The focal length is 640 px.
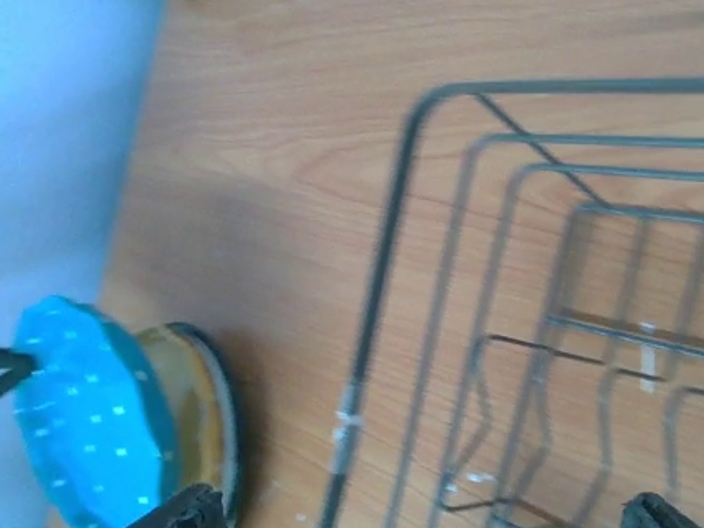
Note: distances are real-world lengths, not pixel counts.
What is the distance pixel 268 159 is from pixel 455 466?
30.6cm

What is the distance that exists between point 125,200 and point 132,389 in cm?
35.1

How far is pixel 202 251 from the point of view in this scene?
0.603 metres

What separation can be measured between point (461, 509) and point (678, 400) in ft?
0.454

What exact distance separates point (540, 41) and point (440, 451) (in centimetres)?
24.8

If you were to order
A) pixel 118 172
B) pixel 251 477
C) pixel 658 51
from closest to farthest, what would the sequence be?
pixel 658 51, pixel 251 477, pixel 118 172

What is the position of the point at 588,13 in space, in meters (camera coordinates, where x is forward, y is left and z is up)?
(0.350, -0.131, 0.139)

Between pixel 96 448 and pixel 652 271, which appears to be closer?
pixel 652 271

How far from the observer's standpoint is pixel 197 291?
0.599 m

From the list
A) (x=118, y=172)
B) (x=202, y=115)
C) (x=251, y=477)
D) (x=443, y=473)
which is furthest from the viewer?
(x=118, y=172)

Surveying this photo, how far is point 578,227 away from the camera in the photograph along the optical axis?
33.3 centimetres

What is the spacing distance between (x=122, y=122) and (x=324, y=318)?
0.479 m

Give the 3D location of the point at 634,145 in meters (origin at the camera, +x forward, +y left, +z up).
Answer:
(0.310, -0.141, 0.059)

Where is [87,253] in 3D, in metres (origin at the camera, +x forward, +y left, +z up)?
(0.816, 0.319, 0.012)

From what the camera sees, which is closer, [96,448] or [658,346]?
[658,346]

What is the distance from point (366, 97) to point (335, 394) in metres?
0.214

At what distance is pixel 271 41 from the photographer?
1.893 ft

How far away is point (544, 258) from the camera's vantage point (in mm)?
345

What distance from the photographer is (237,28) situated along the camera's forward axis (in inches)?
24.51

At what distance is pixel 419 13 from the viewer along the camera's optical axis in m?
0.448

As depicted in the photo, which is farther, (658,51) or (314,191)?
(314,191)

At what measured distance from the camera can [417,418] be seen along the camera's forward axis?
38.9cm

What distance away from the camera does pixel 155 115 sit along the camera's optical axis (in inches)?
28.34
